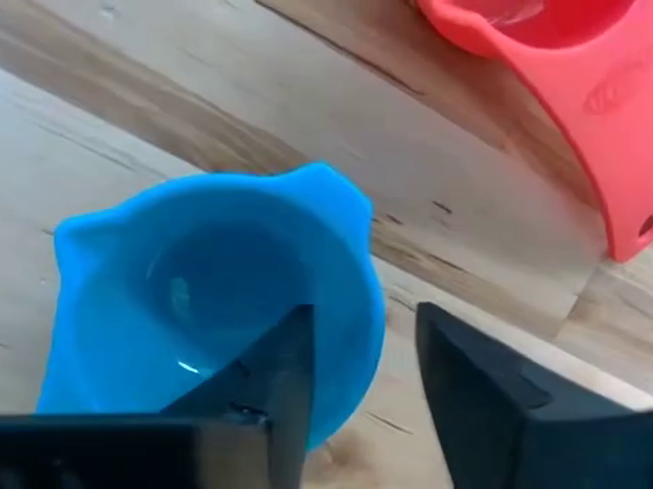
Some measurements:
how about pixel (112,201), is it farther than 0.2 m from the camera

no

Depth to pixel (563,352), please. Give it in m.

0.147

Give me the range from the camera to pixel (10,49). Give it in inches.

4.1

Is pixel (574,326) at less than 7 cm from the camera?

no

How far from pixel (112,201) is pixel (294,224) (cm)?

5.3

